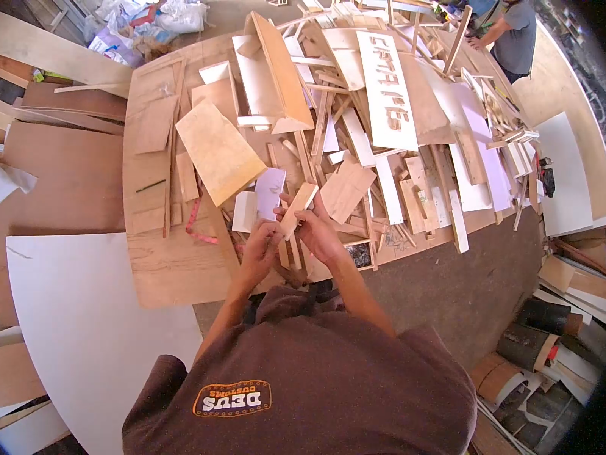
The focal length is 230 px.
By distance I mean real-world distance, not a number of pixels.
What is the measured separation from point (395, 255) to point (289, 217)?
1.588ft

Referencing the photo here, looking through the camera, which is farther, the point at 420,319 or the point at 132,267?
the point at 420,319

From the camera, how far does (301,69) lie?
76.3 centimetres

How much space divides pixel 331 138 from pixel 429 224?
0.473 metres

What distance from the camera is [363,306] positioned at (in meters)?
0.459

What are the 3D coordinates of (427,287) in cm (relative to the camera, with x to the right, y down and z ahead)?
(100.7, 48.2, 162.5)

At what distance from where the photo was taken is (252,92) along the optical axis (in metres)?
0.666

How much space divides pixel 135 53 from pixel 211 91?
1.600m

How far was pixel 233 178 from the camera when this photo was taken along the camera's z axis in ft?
1.943

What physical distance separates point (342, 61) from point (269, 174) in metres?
0.492

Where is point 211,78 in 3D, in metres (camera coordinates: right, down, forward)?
(-0.341, -0.575, 0.714)

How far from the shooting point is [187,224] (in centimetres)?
73.7

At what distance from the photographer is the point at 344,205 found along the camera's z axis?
750mm

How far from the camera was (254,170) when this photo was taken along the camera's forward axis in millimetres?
594

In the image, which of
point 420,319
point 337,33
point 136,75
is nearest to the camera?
point 337,33

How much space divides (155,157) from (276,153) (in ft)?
1.557

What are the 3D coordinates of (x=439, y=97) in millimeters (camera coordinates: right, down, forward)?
(602, -539, 752)

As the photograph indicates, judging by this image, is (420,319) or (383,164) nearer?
(383,164)

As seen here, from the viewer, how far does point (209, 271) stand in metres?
0.727

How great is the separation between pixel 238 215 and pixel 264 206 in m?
0.086

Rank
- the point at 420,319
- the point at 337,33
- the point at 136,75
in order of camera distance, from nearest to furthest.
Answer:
the point at 337,33
the point at 136,75
the point at 420,319

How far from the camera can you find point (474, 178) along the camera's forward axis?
0.681m
